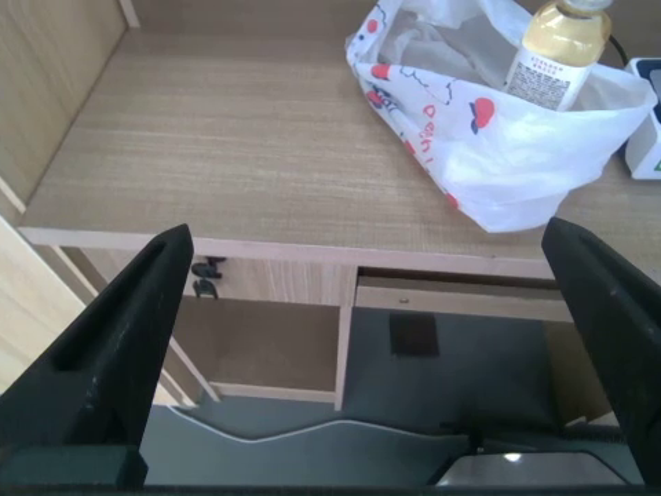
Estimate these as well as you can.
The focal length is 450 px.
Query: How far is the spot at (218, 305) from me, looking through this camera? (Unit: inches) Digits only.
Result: 39.9
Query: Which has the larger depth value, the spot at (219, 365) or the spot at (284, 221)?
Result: spot at (219, 365)
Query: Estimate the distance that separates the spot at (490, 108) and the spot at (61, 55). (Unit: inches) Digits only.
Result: 16.5
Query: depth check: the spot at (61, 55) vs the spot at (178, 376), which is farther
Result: spot at (178, 376)
